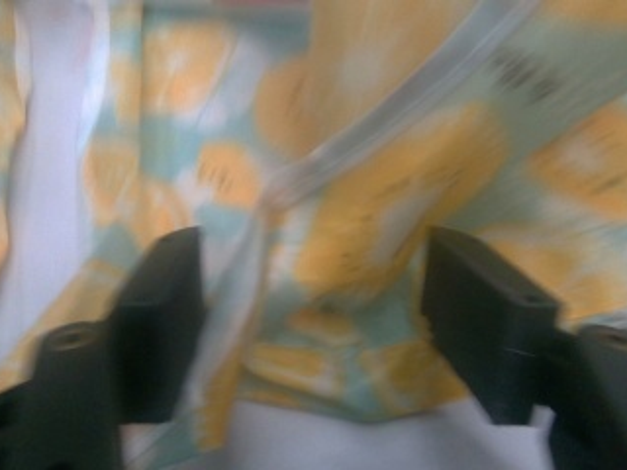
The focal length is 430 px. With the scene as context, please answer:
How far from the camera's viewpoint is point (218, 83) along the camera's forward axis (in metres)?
0.14

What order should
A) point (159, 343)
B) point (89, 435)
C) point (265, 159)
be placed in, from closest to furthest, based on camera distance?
point (89, 435), point (159, 343), point (265, 159)

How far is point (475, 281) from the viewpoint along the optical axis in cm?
8.1

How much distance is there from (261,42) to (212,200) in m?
0.06

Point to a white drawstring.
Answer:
(273, 196)

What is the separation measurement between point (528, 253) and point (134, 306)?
0.324ft

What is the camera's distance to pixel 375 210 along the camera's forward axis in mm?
93

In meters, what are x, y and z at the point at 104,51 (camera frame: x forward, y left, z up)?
(0.149, 0.076, 0.067)

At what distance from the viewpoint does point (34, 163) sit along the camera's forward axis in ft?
0.50

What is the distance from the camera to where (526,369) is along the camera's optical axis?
74 mm

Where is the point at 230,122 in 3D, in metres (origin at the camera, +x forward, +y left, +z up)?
(0.139, 0.028, 0.037)

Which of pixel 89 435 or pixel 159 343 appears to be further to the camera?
pixel 159 343

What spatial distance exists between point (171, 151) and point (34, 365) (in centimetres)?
9.7

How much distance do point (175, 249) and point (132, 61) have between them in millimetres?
98

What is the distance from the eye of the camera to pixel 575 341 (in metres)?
0.07

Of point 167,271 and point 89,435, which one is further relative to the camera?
point 167,271

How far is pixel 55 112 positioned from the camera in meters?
0.16

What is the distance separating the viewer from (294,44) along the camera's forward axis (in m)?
0.14
